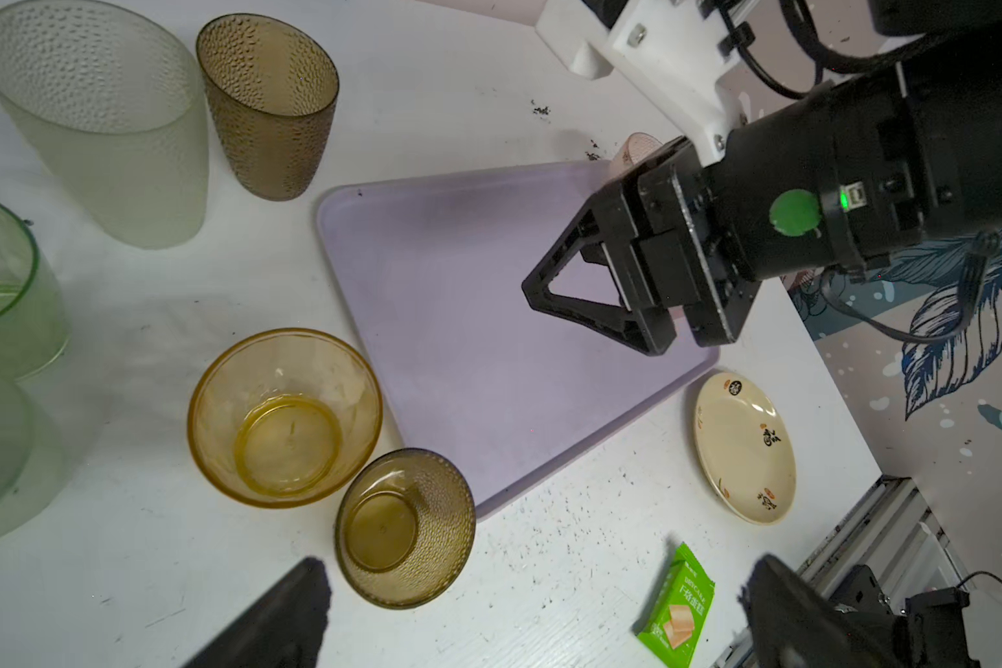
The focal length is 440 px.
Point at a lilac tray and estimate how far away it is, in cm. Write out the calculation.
Pixel: (510, 389)
Edge pixels: (430, 177), (591, 446)
Span in pixels = √((591 - 430)² + (446 - 177)²) = 313 px
Actual span ≈ 27.7 cm
Depth = focal length × actual span / span in pixels = 440 × 27.7 / 313 = 38.9 cm
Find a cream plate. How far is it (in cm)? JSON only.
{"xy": [740, 427], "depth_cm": 49.7}
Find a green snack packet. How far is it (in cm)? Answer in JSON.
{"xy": [675, 626], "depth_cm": 35.5}
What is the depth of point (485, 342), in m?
0.383
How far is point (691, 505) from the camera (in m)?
0.427
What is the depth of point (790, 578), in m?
0.085
